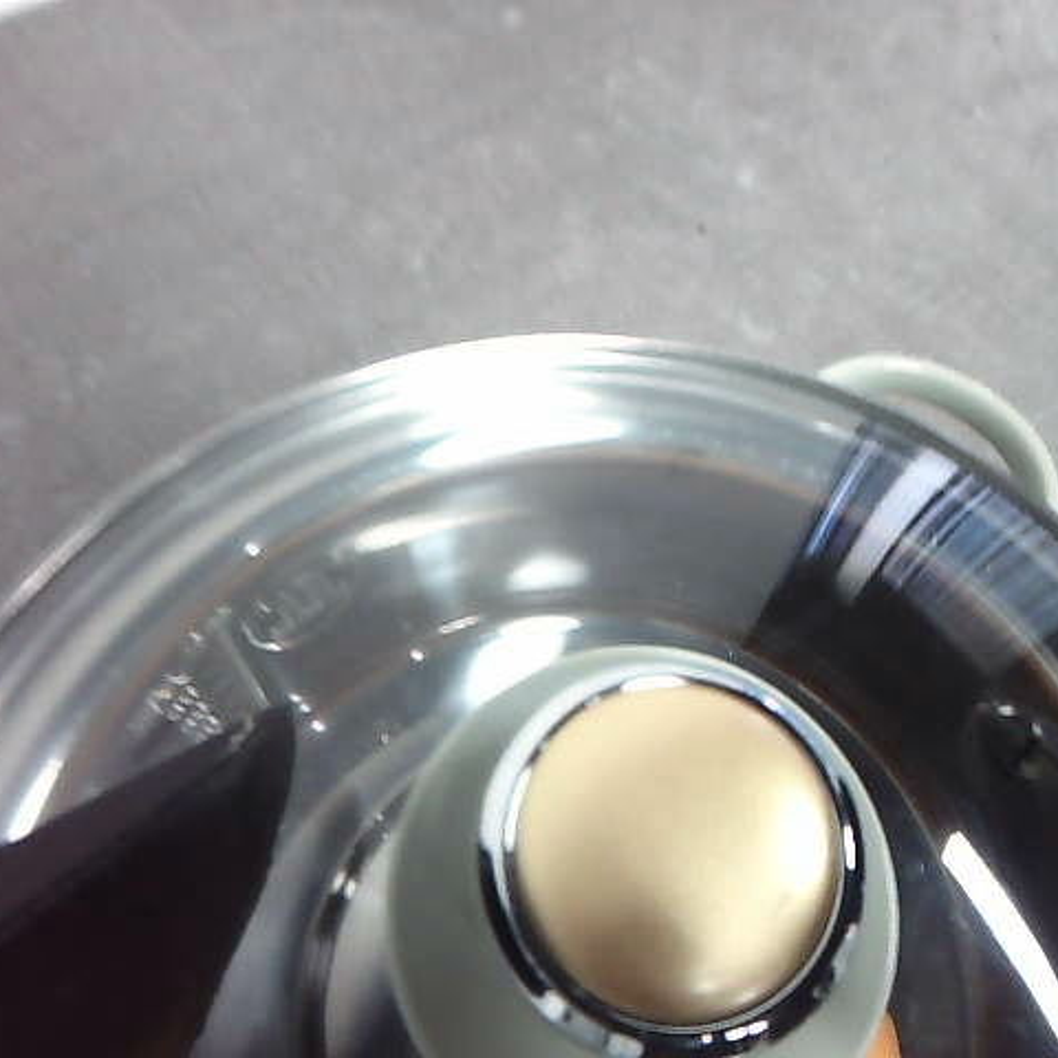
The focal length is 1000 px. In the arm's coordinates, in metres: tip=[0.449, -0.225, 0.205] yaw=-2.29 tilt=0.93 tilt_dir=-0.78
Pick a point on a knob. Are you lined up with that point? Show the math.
Knob: pixel (675, 849)
Going straight down, the gripper lands at: (634, 732)
Offset right in the picture ≈ 0.005 m
Offset up in the picture ≈ -0.017 m
Picture right, in the arm's axes = (cos(yaw), sin(yaw)) = (cos(-2.29), sin(-2.29)) = (-0.659, -0.752)
Picture up, in the arm's axes = (-sin(yaw), cos(yaw)) = (0.752, -0.659)
Move = offset right × picture right + offset up × picture up = 0.005 × (-0.659, -0.752) + (-0.017) × (0.752, -0.659) = (-0.016, 0.007) m
New position = tip + move = (0.449, -0.225) + (-0.016, 0.007) = (0.433, -0.218) m
Distance to move = √((-0.016)² + 0.007²) = 0.017 m
Lined up (within 0.02 m)? 0.017 < 0.02, so yes
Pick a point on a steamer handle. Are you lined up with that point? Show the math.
Steamer handle: pixel (951, 408)
Going straight down, the gripper lands at: (634, 732)
Offset right in the picture ≈ 0.085 m
Offset up in the picture ≈ 0.113 m
Picture right, in the arm's axes = (cos(yaw), sin(yaw)) = (cos(-2.29), sin(-2.29)) = (-0.659, -0.752)
Picture up, in the arm's axes = (-sin(yaw), cos(yaw)) = (0.752, -0.659)
Move = offset right × picture right + offset up × picture up = 0.085 × (-0.659, -0.752) + 0.113 × (0.752, -0.659) = (0.029, -0.138) m
New position = tip + move = (0.449, -0.225) + (0.029, -0.138) = (0.478, -0.363) m
Distance to move = √(0.029² + (-0.138)²) = 0.141 m
Lined up (within 0.02 m)? 0.141 ≥ 0.02, so no
